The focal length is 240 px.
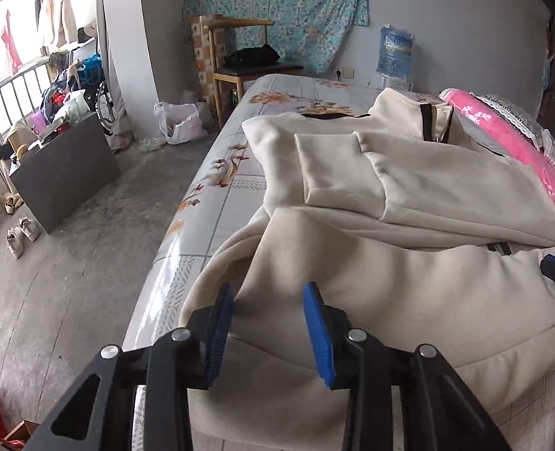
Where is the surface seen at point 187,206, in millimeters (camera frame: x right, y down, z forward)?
(-82, -18, 210)

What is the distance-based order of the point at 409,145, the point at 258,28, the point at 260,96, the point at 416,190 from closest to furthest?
the point at 416,190, the point at 409,145, the point at 260,96, the point at 258,28

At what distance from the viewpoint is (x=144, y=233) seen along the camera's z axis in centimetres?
83.0

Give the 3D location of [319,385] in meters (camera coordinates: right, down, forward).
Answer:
(0.021, 0.075, 0.094)

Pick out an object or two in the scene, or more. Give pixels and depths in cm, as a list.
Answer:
- bed (226, 172): 23.4 cm

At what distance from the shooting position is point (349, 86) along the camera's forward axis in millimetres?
542

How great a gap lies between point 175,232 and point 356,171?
0.163m

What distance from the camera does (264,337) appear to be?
4.33 inches

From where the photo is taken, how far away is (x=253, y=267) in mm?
129

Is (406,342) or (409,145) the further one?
(409,145)

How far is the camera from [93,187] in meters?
0.982

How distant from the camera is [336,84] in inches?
21.23

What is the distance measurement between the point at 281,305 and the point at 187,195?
0.163 meters

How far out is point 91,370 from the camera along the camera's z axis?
4.9cm

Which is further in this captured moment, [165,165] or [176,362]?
[165,165]

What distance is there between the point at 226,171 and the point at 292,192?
89mm

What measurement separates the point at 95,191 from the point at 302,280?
4.357 ft

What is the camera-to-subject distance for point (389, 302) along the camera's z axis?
12.2cm
